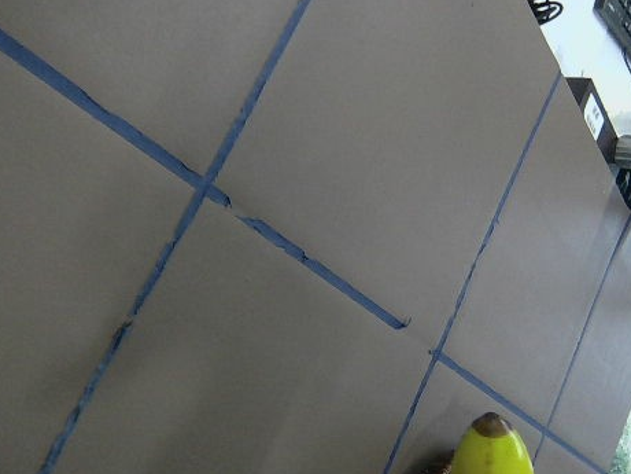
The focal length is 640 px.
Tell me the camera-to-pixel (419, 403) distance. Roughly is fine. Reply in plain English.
Looks like 72 cm.
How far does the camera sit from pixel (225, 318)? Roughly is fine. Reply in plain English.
About 49 cm.
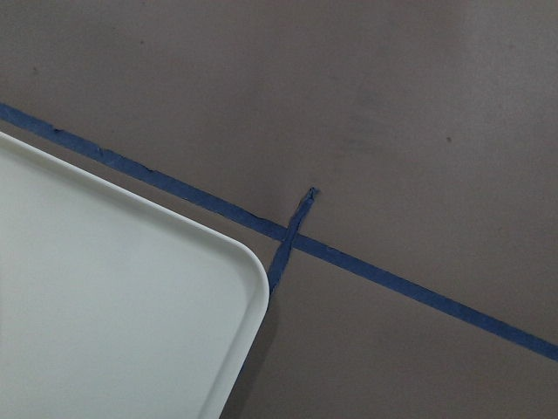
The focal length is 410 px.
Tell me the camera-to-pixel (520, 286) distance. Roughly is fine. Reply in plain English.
Looks like 28 cm.
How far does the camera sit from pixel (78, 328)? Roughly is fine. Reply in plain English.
About 24 cm.
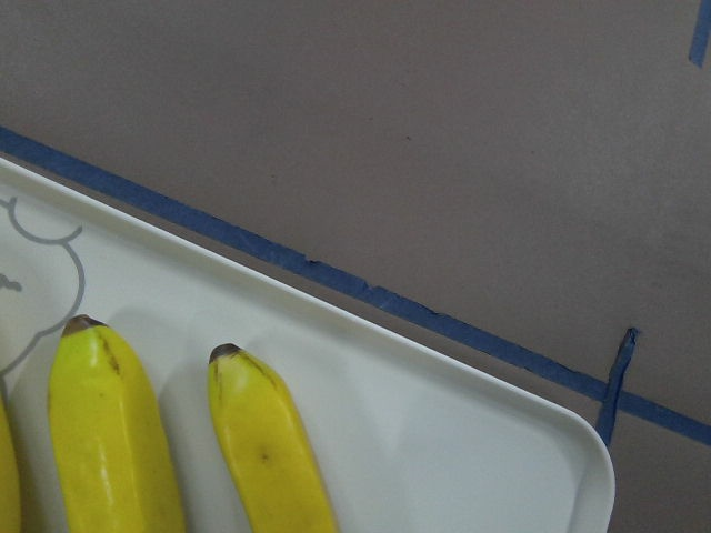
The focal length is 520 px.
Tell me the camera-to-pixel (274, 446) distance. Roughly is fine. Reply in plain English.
Looks like 19 cm.
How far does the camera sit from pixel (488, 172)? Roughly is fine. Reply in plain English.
About 26 cm.
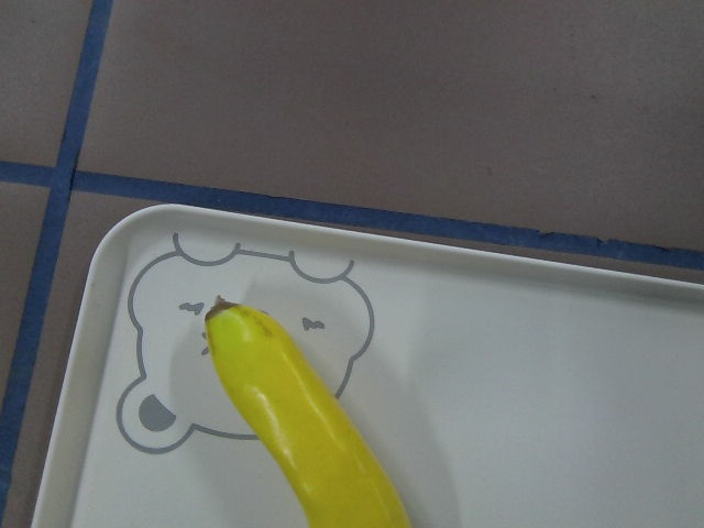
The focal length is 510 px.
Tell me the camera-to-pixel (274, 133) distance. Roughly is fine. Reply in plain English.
Looks like 25 cm.
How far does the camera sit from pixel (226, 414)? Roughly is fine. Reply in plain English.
About 23 cm.
